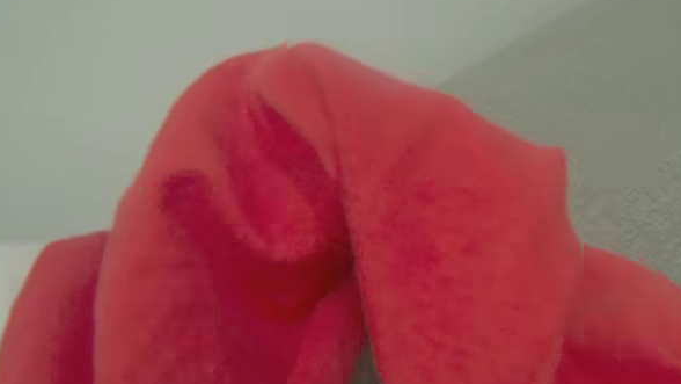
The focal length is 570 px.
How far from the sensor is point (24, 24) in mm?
382

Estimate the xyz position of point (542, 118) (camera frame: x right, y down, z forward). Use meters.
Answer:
(0.098, -0.035, 0.265)

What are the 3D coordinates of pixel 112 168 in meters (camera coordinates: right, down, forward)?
(-0.164, -0.018, 0.446)

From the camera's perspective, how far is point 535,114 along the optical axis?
271 millimetres

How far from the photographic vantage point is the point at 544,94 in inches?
11.04

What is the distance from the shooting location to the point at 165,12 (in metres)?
0.41

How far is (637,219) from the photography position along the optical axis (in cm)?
19.9

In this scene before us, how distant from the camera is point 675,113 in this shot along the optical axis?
0.23 meters

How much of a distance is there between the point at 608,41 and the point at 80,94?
34.6 cm

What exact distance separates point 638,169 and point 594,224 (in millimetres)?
34

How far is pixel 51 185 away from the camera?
0.44 m

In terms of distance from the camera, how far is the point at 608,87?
0.867 feet

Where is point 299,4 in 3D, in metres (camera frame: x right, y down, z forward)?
(-0.032, -0.146, 0.447)

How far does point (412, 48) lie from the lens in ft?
1.63
